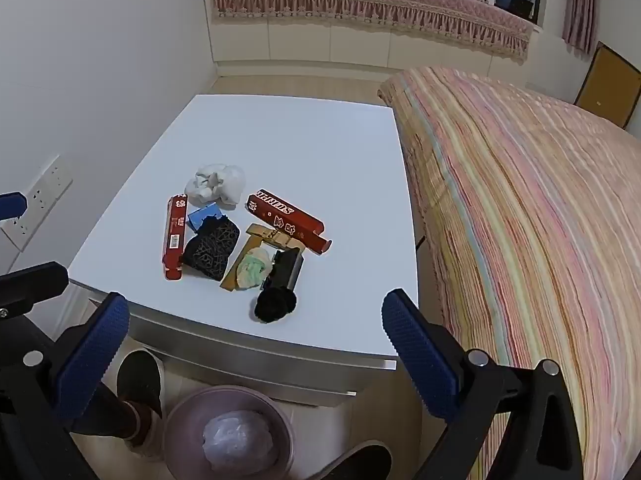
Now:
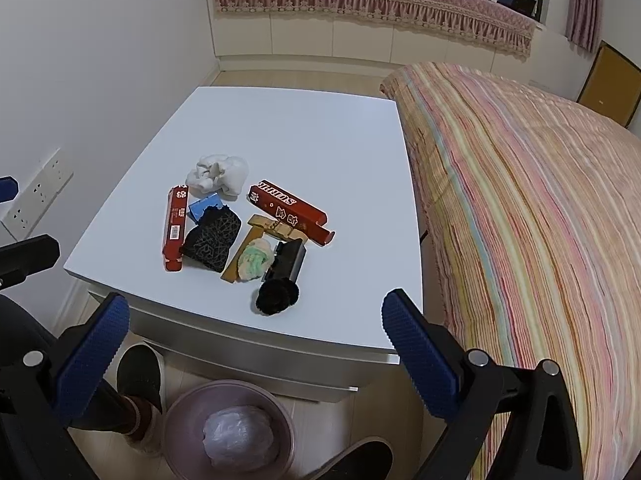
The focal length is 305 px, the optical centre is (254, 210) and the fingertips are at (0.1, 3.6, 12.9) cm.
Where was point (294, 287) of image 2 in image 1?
[291, 295]
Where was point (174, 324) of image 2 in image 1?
[173, 331]
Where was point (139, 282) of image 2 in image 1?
[139, 290]
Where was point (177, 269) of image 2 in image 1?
[177, 277]
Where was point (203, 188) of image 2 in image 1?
[202, 197]
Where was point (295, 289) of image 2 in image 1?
[292, 297]
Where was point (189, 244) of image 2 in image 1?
[189, 254]
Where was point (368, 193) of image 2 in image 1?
[364, 201]
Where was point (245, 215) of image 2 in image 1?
[243, 224]
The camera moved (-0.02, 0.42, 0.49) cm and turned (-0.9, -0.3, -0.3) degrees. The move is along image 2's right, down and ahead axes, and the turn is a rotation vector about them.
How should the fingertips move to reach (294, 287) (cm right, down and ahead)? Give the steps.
Match in image 1: (291, 295)
Lens distortion: small
Without the rotation = (291, 295) rotated by (0.9, 0.3, 0.3) degrees = (292, 290)
Shift in y = 290 - 287 = 3 px, too small to triangulate
Depth ≈ 22.8 cm
Right of the camera = (x - centre x) × depth / focal length = (294 - 254) × 22.8 / 305 = 3.0 cm
Down from the camera = (y - centre y) × depth / focal length = (287 - 210) × 22.8 / 305 = 5.8 cm
From the fingertips = (right, down, depth) - fingertips = (3.0, 5.8, 22.8) - (0.1, 3.6, 12.9) = (2.9, 2.2, 9.9) cm
Would the fingertips close on that exact spot? no
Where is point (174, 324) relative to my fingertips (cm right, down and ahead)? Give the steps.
Match in image 1: (173, 331)
Lens distortion: small
Without the rotation = (173, 331) rotated by (0.9, 0.3, 0.3) degrees = (175, 325)
Shift in x = 175 - 174 = 1 px, too small to triangulate
Depth ≈ 28.6 cm
Right of the camera ≈ -8.1 cm
Down from the camera ≈ 11.6 cm
From the fingertips = (right, down, depth) - fingertips = (-8.1, 11.6, 28.6) - (0.1, 3.6, 12.9) = (-8.2, 8.0, 15.7) cm
Would the fingertips close on that exact spot? no
